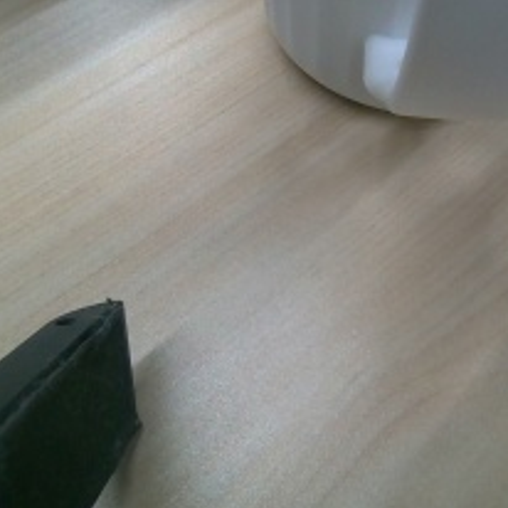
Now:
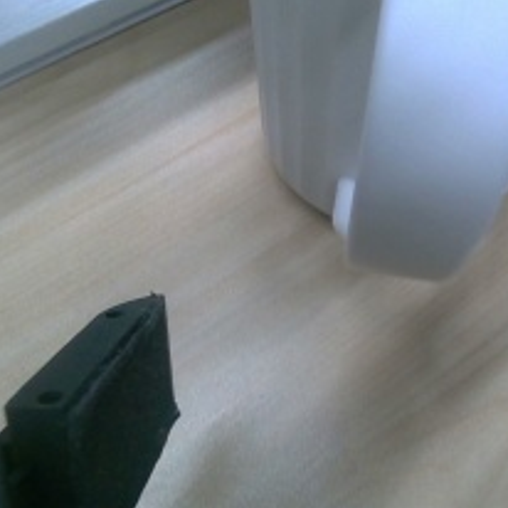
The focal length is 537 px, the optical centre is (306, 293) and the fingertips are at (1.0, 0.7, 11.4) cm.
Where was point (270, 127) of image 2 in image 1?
[277, 10]
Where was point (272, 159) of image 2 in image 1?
[281, 44]
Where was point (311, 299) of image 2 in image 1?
[339, 194]
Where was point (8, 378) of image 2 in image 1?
out of view
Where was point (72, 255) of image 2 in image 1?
[49, 163]
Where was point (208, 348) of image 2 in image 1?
[221, 255]
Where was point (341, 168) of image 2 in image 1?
[372, 29]
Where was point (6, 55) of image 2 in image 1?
out of view
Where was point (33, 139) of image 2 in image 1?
out of view
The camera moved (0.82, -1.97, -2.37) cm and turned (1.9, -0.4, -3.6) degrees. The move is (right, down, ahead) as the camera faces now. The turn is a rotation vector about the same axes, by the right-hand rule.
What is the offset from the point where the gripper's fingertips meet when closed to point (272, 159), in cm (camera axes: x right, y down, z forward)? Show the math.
Same point in image 1: (281, 44)
Lens distortion: small
Without the rotation = (281, 44) rotated by (-1.9, 0.4, 3.6) degrees = (300, 64)
Parallax in y = 64 - 159 = -95 px
Pixels from centre = 64 - 293 = -229 px
Depth = (focal length * move down - pixels from centre * move ahead) / parallax = (537 * (-1.97) - (-229) * (-2.37)) / (-95) = (-1057.89 - 542.73) / (-95) = -1600.62 / (-95) = 16.8 cm
Right of the camera = (x - centre x) * depth / focal length = (272 - 306) * 16.8 / 537 = -1.1 cm
Down from the camera = (y - centre y) * depth / focal length = (159 - 293) * 16.8 / 537 = -4.2 cm
From the fingertips = (right, down, depth) - fingertips = (-1.1, -4.2, 16.8) - (1.0, 0.7, 11.4) = (-2.1, -4.9, 5.4) cm
Between the fingers? no
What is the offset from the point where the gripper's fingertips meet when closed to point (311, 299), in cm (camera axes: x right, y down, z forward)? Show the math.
Same point in image 1: (339, 194)
Lens distortion: small
Without the rotation = (339, 194) rotated by (-1.9, 0.4, 3.6) degrees = (348, 215)
Parallax in y = 215 - 299 = -84 px
Pixels from centre = 215 - 293 = -78 px
Depth = (focal length * move down - pixels from centre * move ahead) / parallax = (537 * (-1.97) - (-78) * (-2.37)) / (-84) = (-1057.89 - 184.86) / (-84) = -1242.75 / (-84) = 14.8 cm
Right of the camera = (x - centre x) * depth / focal length = (311 - 306) * 14.8 / 537 = 0.1 cm
Down from the camera = (y - centre y) * depth / focal length = (299 - 293) * 14.8 / 537 = 0.2 cm
From the fingertips = (right, down, depth) - fingertips = (0.1, 0.2, 14.8) - (1.0, 0.7, 11.4) = (-0.9, -0.5, 3.4) cm
Between the fingers? no
